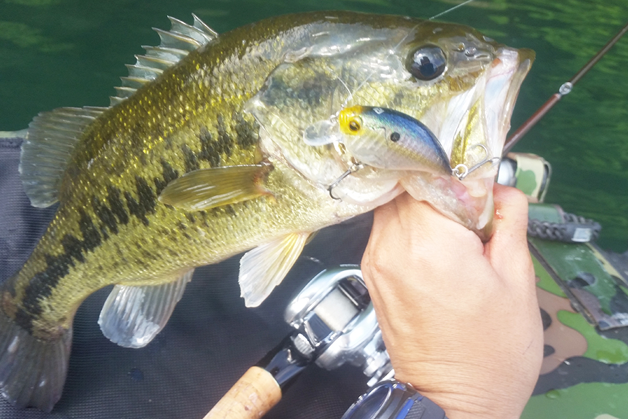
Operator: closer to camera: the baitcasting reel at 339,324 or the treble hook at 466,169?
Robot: the treble hook
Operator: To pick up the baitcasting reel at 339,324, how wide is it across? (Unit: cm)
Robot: approximately 7.9 centimeters
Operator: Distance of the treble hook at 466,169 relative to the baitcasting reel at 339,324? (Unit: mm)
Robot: approximately 145 millimeters
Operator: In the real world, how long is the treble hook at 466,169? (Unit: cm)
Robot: approximately 2.3 centimeters
